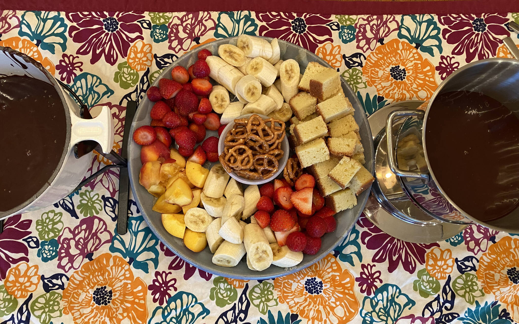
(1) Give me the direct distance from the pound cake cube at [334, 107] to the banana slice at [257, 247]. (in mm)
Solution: 224
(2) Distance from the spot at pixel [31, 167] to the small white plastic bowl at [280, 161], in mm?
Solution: 328
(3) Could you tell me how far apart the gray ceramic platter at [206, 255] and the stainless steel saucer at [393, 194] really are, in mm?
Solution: 290
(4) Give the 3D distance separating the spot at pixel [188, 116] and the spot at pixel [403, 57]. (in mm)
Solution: 376
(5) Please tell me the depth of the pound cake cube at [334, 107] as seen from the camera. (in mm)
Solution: 528
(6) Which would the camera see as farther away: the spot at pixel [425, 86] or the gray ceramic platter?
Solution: spot at pixel [425, 86]
